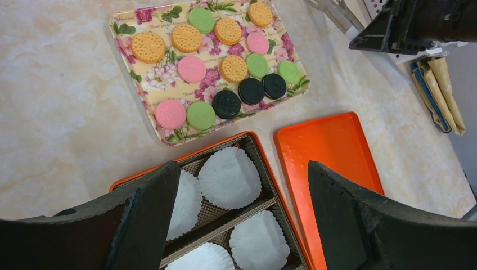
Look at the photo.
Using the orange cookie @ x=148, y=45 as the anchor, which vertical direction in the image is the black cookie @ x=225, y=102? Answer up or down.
down
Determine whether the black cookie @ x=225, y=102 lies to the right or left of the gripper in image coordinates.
left
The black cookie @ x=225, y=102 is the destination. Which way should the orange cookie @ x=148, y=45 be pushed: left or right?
right
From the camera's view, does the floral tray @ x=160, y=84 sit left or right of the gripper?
left
